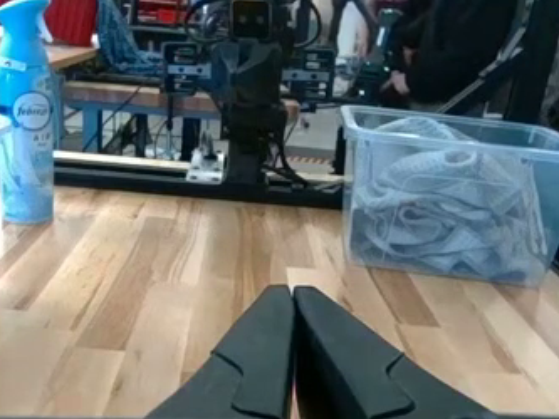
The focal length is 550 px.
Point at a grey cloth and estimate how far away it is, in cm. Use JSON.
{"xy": [447, 217], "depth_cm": 57.4}
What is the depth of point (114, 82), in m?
1.897
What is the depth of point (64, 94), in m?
1.748
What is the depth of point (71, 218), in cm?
65.3
